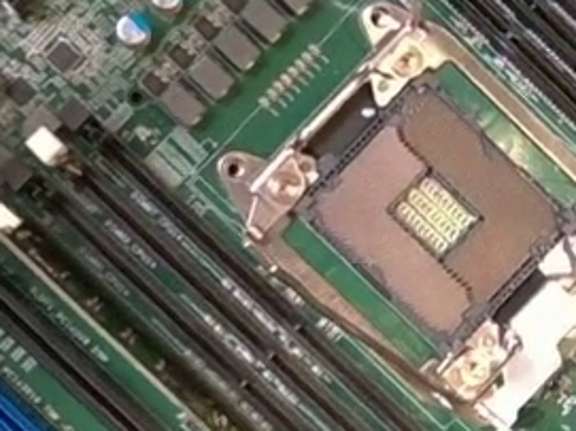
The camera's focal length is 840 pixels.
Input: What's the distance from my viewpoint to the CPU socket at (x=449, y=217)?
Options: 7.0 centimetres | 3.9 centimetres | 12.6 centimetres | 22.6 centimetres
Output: 22.6 centimetres
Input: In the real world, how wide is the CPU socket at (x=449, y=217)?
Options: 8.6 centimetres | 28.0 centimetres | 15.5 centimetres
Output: 8.6 centimetres
